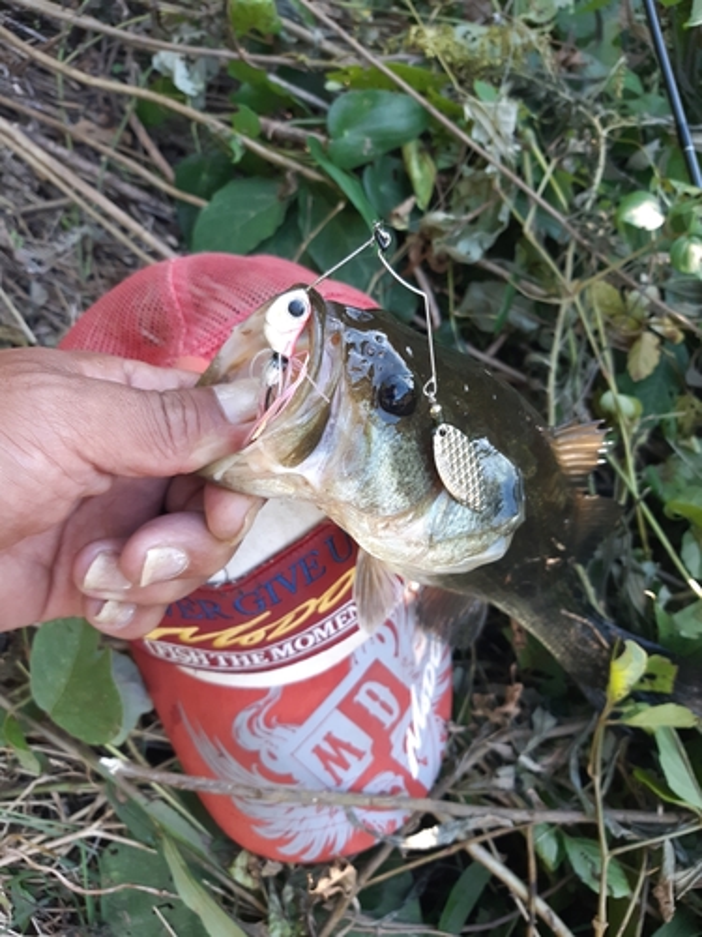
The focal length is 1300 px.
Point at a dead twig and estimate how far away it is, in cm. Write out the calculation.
Position in the image: (388, 799)
Endpoints: (107, 771), (680, 821)
Size in pixels = sqrt((680 - 107)^2 + (821 - 771)^2) = 575 px
Real size ≈ 33.0 cm
Distance from the camera = focal length * real size / size in pixels = 1300 * 33.0 / 575 = 74.6 cm
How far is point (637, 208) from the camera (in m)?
0.779
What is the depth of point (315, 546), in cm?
66.9
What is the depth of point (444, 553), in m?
0.607
